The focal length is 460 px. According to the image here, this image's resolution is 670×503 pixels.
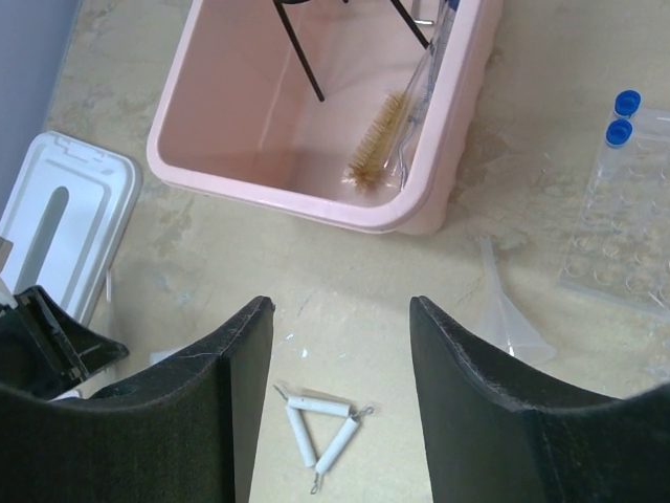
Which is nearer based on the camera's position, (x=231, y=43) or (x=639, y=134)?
(x=639, y=134)

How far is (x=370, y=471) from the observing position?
0.367m

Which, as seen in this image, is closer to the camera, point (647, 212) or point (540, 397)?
point (540, 397)

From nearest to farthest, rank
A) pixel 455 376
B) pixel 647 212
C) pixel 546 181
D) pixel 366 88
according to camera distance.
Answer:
pixel 455 376 → pixel 647 212 → pixel 546 181 → pixel 366 88

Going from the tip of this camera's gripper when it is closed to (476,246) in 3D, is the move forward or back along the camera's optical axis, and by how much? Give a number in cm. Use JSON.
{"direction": "forward", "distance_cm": 21.4}

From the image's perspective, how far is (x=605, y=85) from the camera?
0.344 metres

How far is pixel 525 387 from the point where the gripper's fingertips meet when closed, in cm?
8.1

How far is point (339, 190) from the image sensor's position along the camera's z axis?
42.0 centimetres

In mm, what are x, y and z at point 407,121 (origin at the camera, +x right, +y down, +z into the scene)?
(62, -110, 386)

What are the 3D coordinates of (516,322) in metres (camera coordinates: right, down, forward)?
(0.138, 0.054, 0.341)

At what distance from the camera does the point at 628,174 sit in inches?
12.79

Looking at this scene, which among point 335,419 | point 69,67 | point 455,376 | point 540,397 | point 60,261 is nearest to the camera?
point 540,397

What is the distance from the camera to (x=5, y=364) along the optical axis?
1.239 feet

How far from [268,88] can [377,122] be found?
102mm

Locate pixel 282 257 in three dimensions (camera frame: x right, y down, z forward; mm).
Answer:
(-51, 6, 439)

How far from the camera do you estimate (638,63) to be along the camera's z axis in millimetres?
336

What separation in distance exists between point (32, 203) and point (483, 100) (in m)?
0.566

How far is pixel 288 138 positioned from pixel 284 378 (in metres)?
0.226

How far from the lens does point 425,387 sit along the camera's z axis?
12.2 cm

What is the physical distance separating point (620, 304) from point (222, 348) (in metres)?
0.312

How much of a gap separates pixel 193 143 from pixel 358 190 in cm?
14.4

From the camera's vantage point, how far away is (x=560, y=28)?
36.5 cm

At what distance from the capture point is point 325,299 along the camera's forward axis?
0.412m

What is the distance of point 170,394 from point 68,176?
60.6 centimetres

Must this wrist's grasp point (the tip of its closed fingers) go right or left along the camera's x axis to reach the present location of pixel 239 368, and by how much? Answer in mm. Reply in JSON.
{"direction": "left", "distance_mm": 23}

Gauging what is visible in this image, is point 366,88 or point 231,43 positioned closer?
point 231,43

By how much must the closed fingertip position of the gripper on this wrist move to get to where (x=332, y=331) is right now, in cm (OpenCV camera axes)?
(-0.4, 5.3, 25.4)
